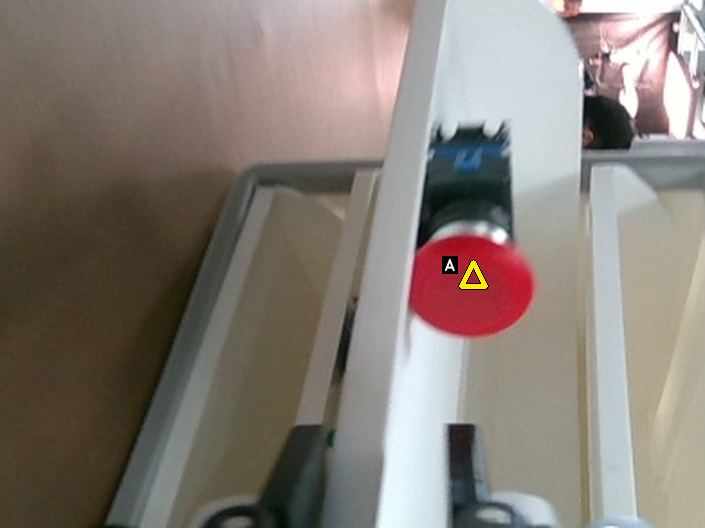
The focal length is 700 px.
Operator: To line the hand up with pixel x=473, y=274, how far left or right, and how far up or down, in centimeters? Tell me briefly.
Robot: Approximately 2.2 cm right and 3.9 cm up.
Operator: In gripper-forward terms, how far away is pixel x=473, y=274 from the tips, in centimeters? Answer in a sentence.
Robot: Pixel x=473, y=274 is 3.1 cm ahead.
